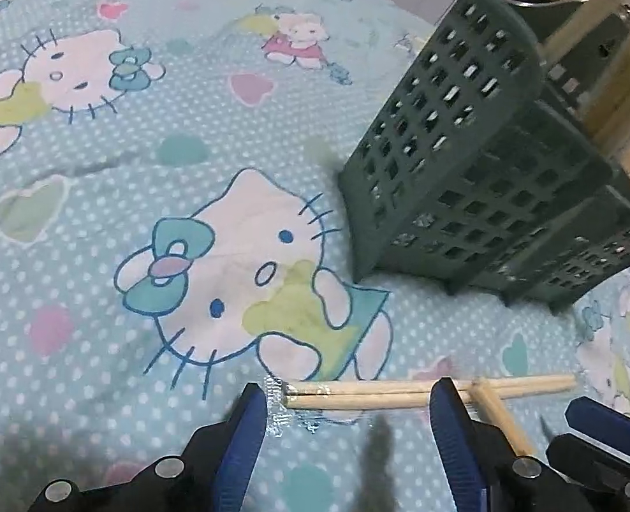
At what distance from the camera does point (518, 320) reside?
0.208 meters

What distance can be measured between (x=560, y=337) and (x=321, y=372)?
0.183 m

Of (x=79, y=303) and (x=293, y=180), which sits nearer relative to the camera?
(x=79, y=303)

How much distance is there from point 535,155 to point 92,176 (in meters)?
0.167

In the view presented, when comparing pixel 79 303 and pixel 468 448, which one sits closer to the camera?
pixel 468 448

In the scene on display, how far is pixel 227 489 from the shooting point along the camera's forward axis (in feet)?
0.238

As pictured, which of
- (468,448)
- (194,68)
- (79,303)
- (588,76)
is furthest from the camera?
(194,68)

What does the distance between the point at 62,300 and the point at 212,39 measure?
20.2cm

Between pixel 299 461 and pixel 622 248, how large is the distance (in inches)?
8.26

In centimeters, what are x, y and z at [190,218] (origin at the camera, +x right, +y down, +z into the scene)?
(-4.9, -1.5, 15.0)

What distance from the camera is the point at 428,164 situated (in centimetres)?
13.9

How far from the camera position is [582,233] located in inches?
6.52

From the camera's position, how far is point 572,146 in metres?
0.113

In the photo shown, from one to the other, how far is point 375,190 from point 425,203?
37 mm

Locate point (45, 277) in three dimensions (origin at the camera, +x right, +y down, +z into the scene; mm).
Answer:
(-92, 4, 110)

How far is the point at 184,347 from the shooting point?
0.396 feet

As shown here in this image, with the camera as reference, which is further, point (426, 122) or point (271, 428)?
point (426, 122)

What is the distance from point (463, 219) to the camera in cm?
15.1

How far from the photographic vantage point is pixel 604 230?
0.529 ft

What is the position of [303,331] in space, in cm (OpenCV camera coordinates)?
(-0.4, 2.8, 14.4)

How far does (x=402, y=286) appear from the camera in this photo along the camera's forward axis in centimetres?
17.9

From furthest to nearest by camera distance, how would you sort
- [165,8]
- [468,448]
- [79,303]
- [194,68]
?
[165,8]
[194,68]
[79,303]
[468,448]

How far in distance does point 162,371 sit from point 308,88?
0.199 metres
